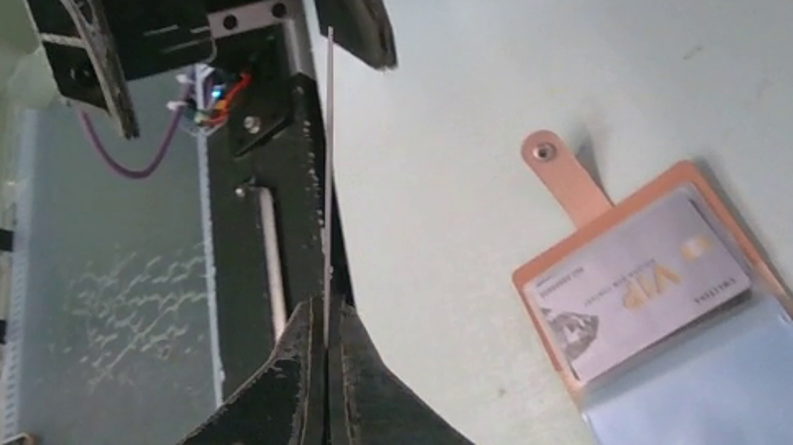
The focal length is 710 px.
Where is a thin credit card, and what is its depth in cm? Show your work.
Position in the image: (654, 275)
Edge pixels: (547, 337), (717, 237)
Span in the image = sqrt((717 - 547)**2 + (337 - 237)**2) = 197 px
Actual span ~ 8.9 cm
Distance = focal length * actual span / span in the image = 710 * 8.9 / 197 = 32.1 cm
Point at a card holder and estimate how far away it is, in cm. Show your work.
Position in the image: (731, 398)
Edge pixels: (586, 420), (776, 280)
Span in the image = sqrt((776 - 586)**2 + (420 - 280)**2) = 236 px
Actual span ~ 10.0 cm
Distance = focal length * actual span / span in the image = 710 * 10.0 / 236 = 30.1 cm
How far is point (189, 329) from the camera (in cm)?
57.1
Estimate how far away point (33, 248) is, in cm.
82.9
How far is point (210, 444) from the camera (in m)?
0.077
